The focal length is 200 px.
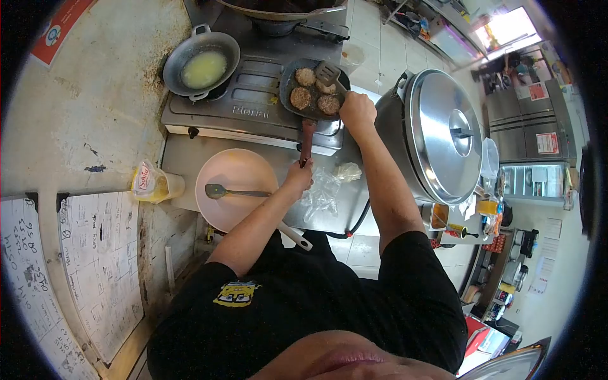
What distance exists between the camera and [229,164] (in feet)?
2.424

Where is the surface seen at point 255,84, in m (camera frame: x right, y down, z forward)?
(-0.150, -0.394, 0.630)

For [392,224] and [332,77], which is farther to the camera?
[332,77]

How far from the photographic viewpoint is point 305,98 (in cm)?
61.7

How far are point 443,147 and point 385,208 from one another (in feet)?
0.938

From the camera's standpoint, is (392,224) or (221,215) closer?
(392,224)

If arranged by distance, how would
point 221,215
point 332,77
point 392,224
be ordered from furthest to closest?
point 221,215 → point 332,77 → point 392,224

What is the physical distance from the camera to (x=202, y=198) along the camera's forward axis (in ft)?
2.267

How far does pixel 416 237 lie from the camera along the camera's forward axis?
0.324 metres

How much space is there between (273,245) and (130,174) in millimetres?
551

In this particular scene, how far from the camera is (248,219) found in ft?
1.549

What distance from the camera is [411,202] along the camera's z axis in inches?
14.40

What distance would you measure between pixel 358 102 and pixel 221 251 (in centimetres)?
47.6

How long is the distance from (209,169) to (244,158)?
140 millimetres

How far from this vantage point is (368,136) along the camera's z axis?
0.402 metres

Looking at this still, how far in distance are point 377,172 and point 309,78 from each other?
0.445 meters

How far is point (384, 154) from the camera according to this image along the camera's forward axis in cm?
39.2

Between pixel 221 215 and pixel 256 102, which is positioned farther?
pixel 221 215

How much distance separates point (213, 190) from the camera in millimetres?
686

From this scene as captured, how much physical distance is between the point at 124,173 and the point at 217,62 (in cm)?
51.1

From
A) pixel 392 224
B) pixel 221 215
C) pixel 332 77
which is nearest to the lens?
pixel 392 224

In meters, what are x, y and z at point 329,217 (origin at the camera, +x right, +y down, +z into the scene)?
(0.135, 0.105, 0.800)

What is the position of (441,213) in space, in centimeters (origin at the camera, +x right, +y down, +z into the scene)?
(80.2, 12.2, 86.6)
